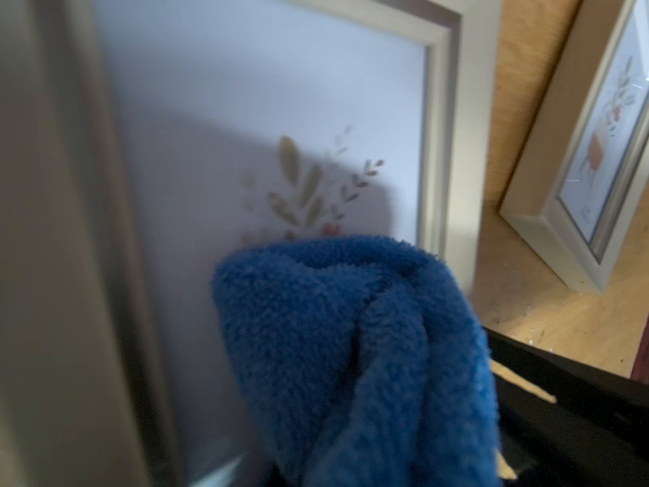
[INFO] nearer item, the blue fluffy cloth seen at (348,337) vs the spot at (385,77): The blue fluffy cloth seen at (348,337).
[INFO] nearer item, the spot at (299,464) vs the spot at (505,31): The spot at (299,464).
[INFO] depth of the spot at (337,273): 78 mm.
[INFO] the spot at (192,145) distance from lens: 69 mm.
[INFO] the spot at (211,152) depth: 72 mm.
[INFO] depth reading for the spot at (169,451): 85 mm.
